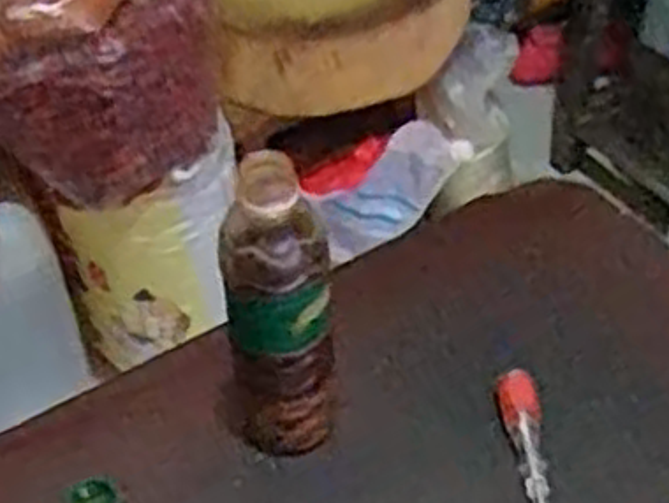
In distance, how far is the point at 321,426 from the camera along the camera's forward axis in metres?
0.710

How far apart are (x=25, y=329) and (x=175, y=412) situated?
626 mm

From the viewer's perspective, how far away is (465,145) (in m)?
1.639

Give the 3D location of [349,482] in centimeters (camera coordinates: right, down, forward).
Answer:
(0.9, 14.1, 69.9)

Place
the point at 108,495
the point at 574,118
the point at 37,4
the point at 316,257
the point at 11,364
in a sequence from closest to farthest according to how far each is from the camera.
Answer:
1. the point at 316,257
2. the point at 108,495
3. the point at 37,4
4. the point at 11,364
5. the point at 574,118

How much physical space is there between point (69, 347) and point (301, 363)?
0.731m

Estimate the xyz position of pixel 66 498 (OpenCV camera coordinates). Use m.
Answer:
(-0.160, 0.147, 0.678)

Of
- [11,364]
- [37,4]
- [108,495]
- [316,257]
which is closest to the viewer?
[316,257]

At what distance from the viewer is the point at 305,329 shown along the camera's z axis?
2.084 feet

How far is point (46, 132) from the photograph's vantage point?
118.9 centimetres

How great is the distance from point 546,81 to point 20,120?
1.355 metres

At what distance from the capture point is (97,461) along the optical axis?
0.696 m

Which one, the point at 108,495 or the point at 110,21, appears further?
the point at 110,21

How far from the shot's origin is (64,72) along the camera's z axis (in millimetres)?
1169

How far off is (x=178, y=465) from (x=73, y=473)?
0.209 ft

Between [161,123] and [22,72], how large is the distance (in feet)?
0.490

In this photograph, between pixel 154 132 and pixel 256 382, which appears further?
pixel 154 132

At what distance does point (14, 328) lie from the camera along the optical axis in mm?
1290

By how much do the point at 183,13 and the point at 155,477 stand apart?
2.240 feet

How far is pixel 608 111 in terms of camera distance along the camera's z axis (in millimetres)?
1915

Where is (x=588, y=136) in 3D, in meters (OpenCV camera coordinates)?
(0.424, -0.191, 1.938)

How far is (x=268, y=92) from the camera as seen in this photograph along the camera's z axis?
4.552 feet

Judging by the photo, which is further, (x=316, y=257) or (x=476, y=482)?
(x=476, y=482)
